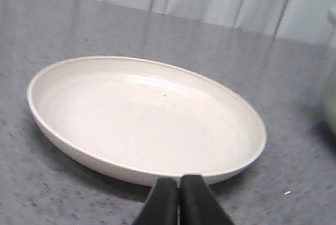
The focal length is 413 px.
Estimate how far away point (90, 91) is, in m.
0.38
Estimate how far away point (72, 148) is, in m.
0.27
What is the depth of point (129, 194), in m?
0.28
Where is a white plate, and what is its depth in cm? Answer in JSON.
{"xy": [145, 117], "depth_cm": 36.7}
